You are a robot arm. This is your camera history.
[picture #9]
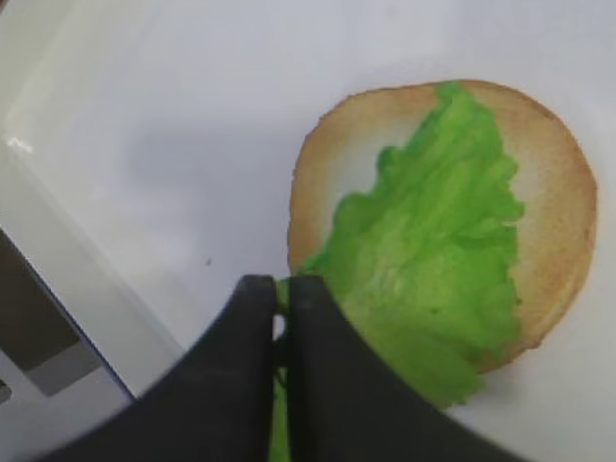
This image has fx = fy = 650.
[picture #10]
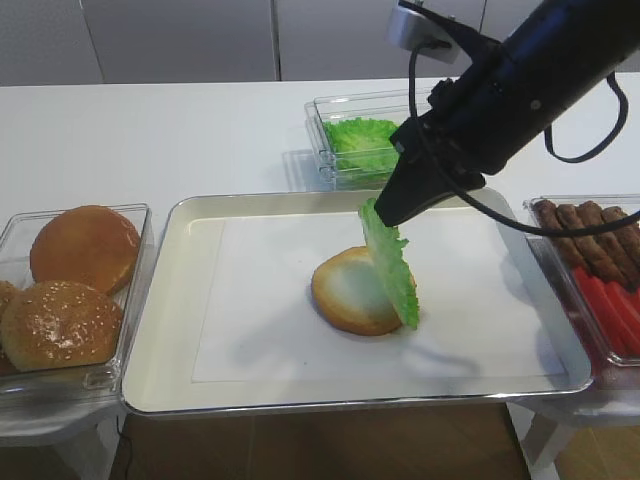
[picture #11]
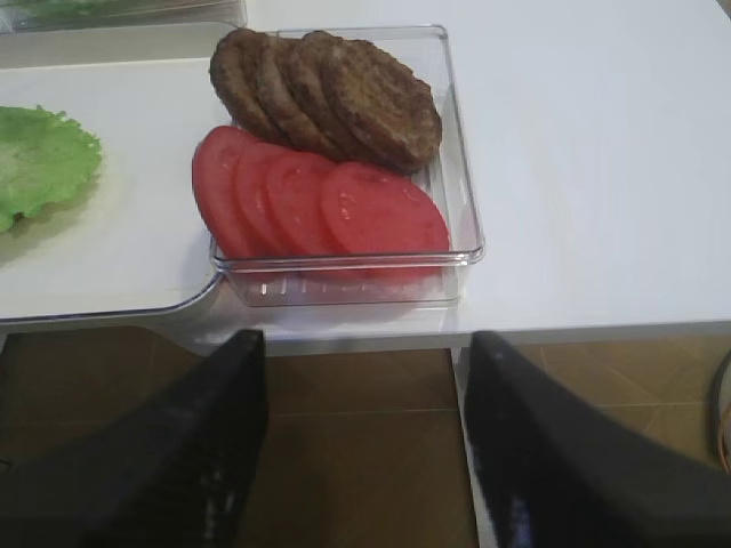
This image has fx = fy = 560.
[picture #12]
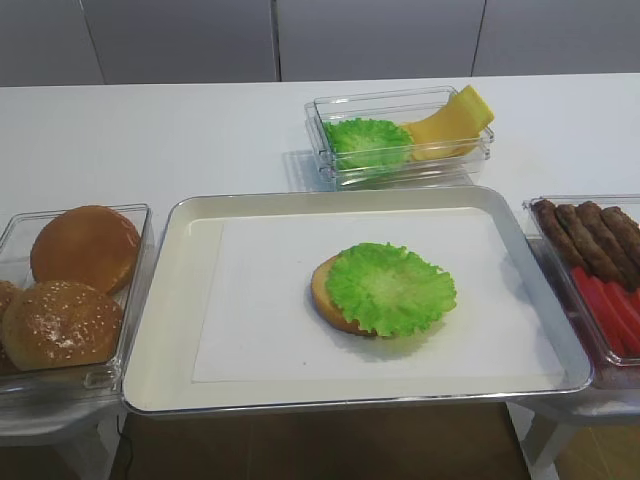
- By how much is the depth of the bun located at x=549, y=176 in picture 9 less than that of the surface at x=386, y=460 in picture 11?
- 890 mm
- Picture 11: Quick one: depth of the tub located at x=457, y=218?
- 334 mm
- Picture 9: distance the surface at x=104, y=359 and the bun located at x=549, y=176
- 174 mm
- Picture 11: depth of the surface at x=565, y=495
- 67 mm
